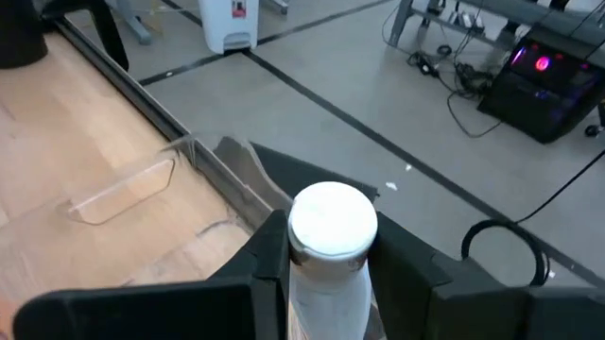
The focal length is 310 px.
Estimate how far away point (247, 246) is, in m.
0.076
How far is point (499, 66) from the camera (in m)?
2.299
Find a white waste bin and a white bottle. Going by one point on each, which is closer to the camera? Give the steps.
White waste bin: pixel (230, 15), depth ≈ 193.3 cm
White bottle: pixel (333, 222), depth ≈ 8.7 cm
Comparison: 8.7 < 193.3
Closer: white bottle
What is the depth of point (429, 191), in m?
1.471
